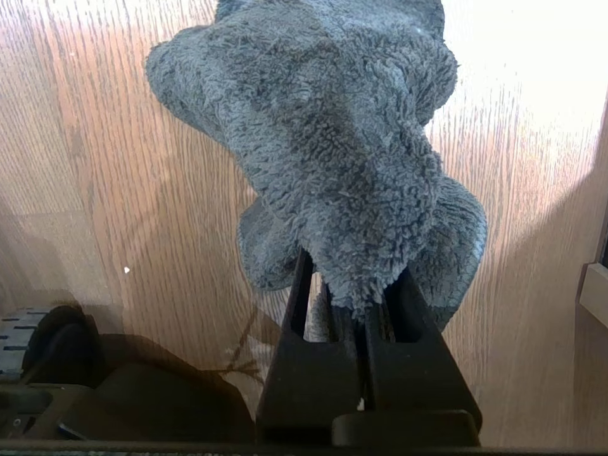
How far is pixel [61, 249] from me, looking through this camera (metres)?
roughly 0.50 meters

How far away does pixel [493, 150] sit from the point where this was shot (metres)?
roughly 0.46 meters

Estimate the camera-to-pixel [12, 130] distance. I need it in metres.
roughly 0.44 meters

